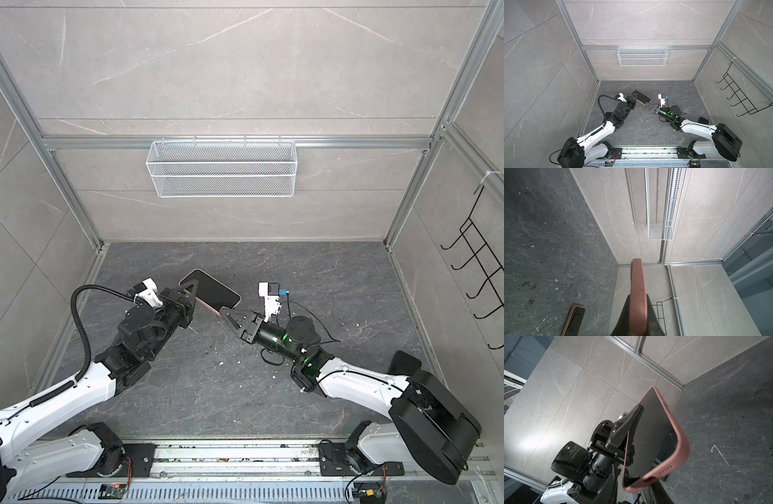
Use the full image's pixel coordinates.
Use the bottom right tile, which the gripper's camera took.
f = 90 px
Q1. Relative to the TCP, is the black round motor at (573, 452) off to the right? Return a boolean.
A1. false

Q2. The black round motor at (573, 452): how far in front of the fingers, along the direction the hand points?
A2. About 3.4in along the axis.

